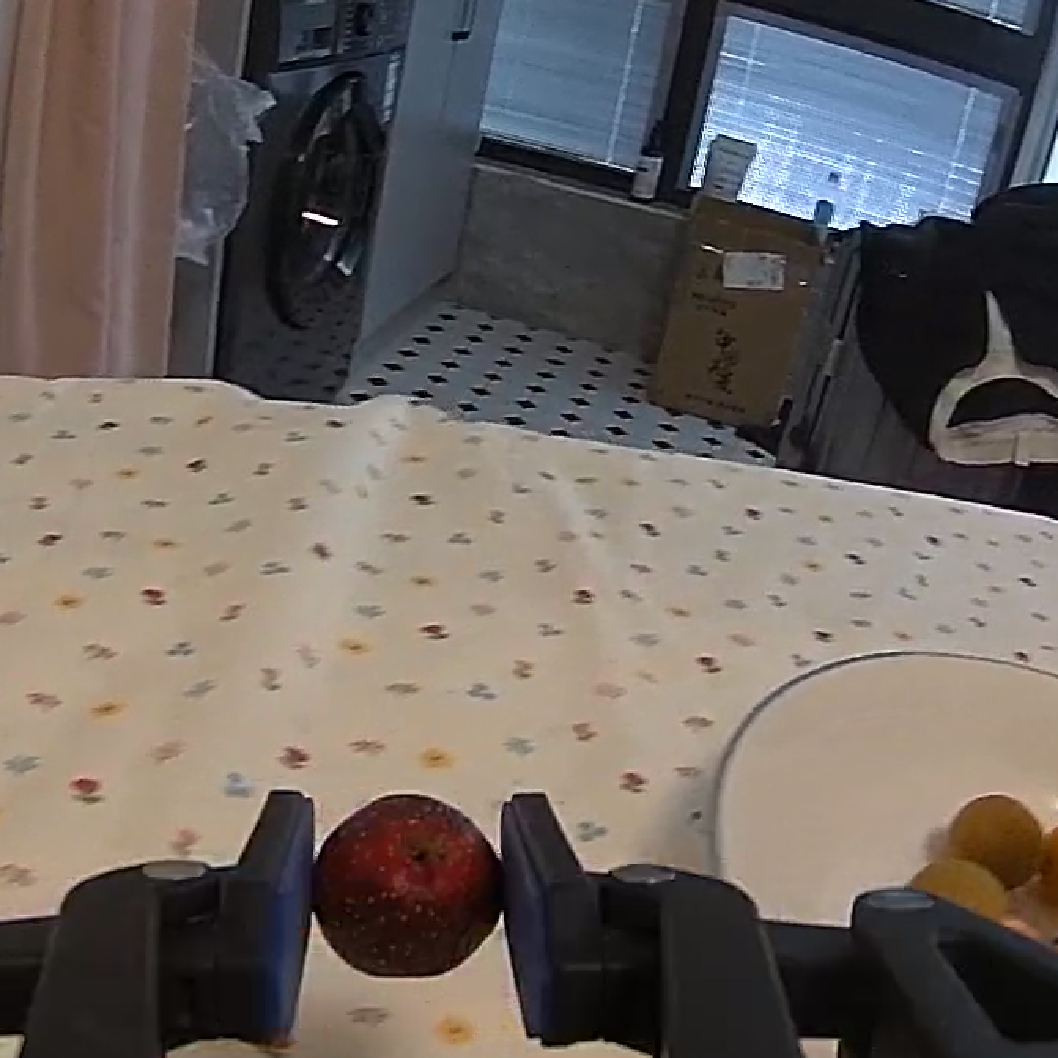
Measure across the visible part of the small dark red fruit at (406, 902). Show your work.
Actual size: about 2.2 cm
Edges: (406, 794), (406, 978)
Apparent size = 978 - 794 = 184 px
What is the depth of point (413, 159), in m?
2.252
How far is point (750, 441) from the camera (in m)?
2.383
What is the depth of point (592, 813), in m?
0.292
